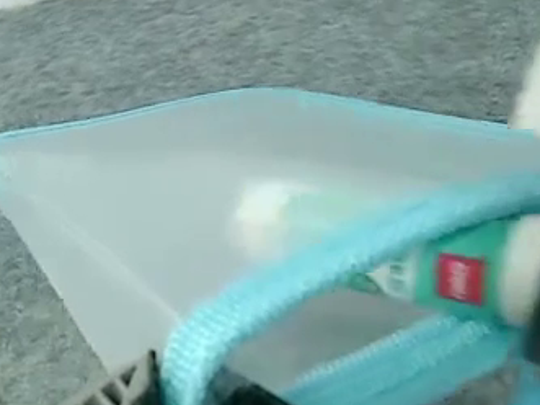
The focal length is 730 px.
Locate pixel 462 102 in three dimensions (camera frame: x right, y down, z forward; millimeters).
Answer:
(77, -40, 303)

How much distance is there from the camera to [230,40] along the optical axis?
361 millimetres

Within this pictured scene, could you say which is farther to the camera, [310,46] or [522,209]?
[310,46]

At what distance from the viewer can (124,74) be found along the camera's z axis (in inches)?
13.74

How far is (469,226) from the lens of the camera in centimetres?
12.0

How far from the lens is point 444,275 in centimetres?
12.1

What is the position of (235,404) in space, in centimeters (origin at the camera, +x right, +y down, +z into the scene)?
(-0.5, 3.1, 11.2)

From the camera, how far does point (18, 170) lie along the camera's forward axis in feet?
0.919

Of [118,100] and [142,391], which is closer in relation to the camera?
[142,391]

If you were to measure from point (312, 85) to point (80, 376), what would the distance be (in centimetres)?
16.7

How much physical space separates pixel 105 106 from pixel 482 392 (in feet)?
0.675

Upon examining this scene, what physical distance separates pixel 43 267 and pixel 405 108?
0.489 ft

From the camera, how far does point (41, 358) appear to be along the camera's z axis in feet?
0.751

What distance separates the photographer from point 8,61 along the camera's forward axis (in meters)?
0.366

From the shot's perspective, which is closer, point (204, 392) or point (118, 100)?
point (204, 392)

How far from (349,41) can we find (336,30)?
13 mm

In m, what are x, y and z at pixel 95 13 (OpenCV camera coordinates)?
(-0.092, -0.099, 0.393)

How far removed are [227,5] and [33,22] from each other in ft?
0.340

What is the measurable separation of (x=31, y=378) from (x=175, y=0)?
0.236 m

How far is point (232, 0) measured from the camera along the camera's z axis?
388 millimetres

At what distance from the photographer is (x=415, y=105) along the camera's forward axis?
12.00 inches
